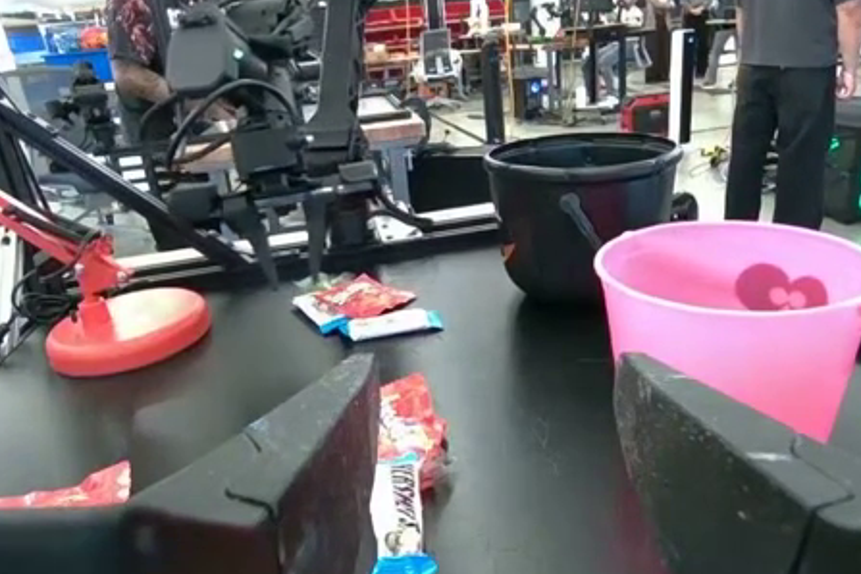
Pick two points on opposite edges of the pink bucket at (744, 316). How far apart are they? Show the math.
True span: about 14.0 cm
Edges: (600, 249), (858, 350)
Apparent span = sqrt((858 - 600)^2 + (350 - 249)^2) = 277 px
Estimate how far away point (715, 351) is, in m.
0.298
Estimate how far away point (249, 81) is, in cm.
52.2
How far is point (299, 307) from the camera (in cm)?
63.7
